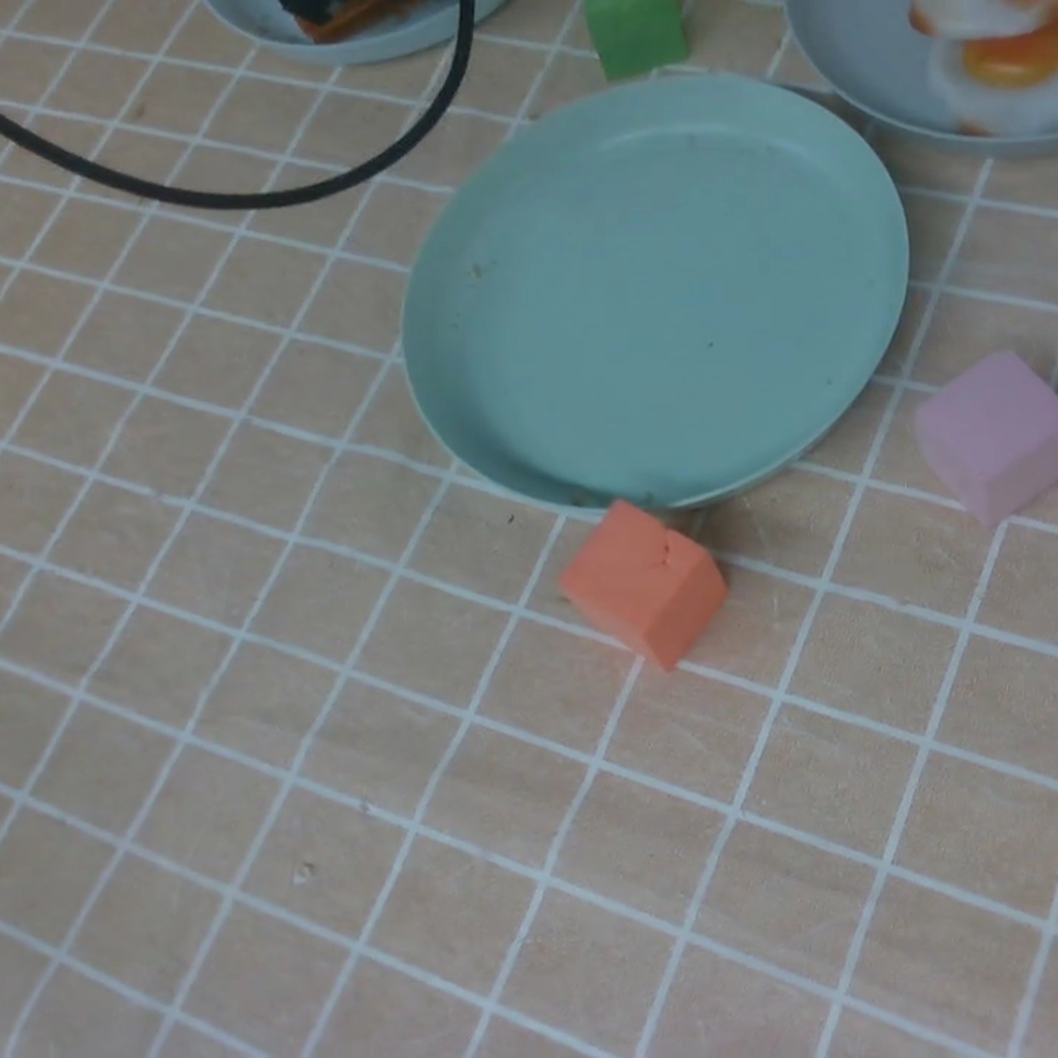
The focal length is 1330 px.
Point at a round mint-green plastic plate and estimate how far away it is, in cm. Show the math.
Location: (656, 296)
Opposite edges: (407, 292), (904, 292)
Span in pixels = 904 - 407 = 497 px
Actual span: about 18.6 cm
Distance = focal length * actual span / span in pixels = 1330 * 18.6 / 497 = 49.8 cm
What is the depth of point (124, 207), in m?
0.59
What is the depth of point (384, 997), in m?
0.41
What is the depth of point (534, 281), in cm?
51.1
